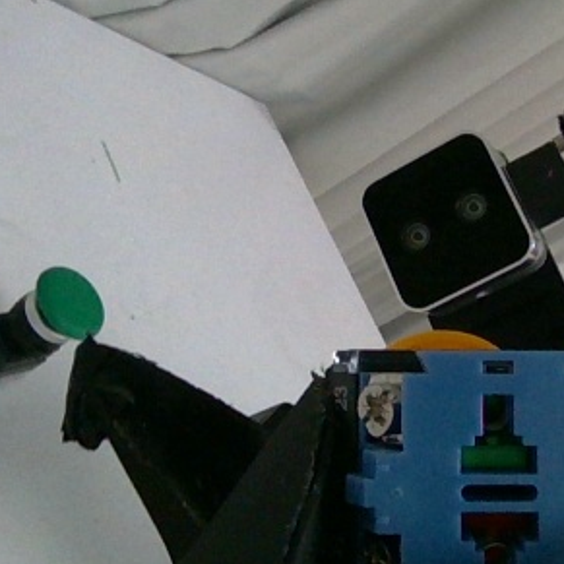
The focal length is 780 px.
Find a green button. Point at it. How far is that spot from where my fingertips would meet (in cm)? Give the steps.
Where the fingertips would meet: at (466, 383), depth ≈ 10.2 cm
Green button: at (68, 301), depth ≈ 35.7 cm
Forward = object depth − fingertip depth = 35.7 − 10.2 = 25.5 cm
Right of the fingertips ≈ -16.2 cm
Down from the fingertips ≈ 1.6 cm
Distance = √(forward² + right² + down²) = √(25.5² + (-16.2)² + 1.6²) = 30.3 cm
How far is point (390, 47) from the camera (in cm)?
92.2
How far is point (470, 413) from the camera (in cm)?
8.2
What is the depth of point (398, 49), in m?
0.93
